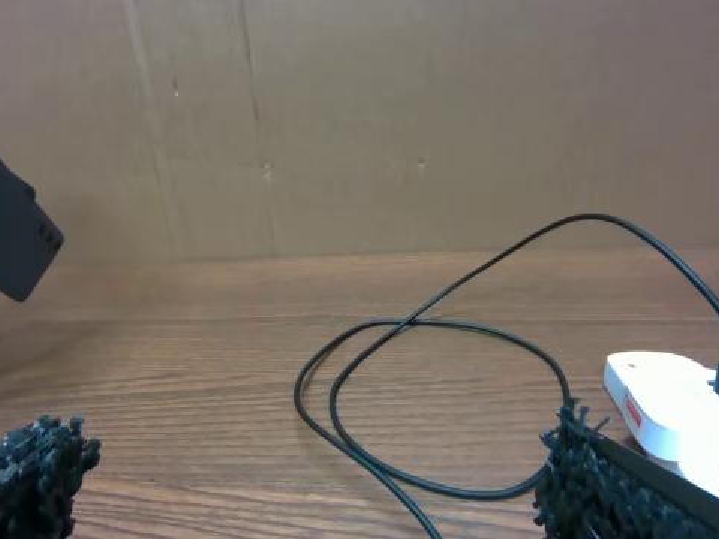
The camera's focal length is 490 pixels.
Q1. Does the red label at (x=629, y=404) lie closer than 21 inches to the tips of the claw? True or false?
A1. true

